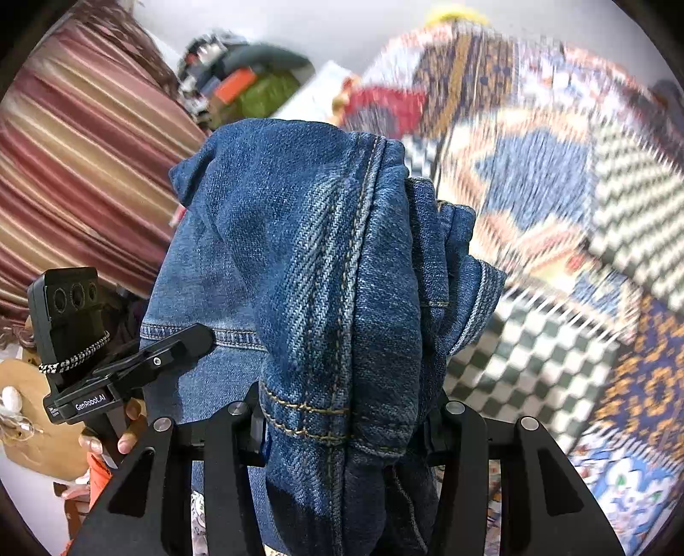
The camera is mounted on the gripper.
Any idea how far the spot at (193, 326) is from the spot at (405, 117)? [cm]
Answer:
43.8 centimetres.
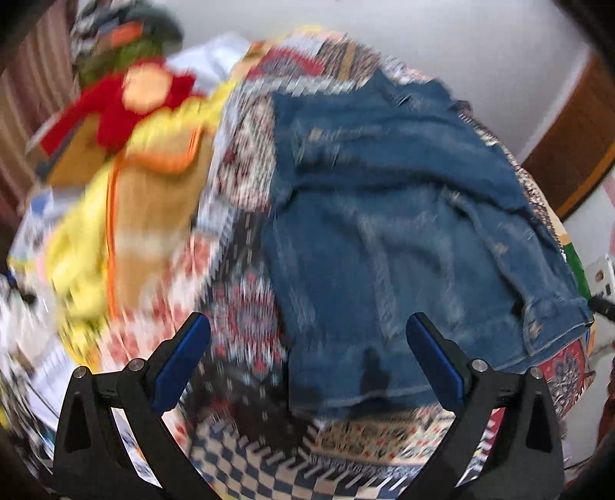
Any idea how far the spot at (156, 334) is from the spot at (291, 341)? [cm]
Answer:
14.8 centimetres.
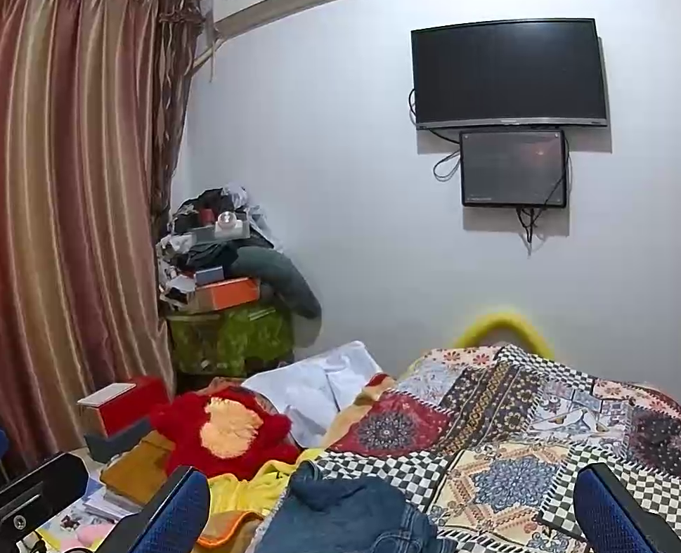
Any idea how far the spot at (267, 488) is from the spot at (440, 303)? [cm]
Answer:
128.4 centimetres.
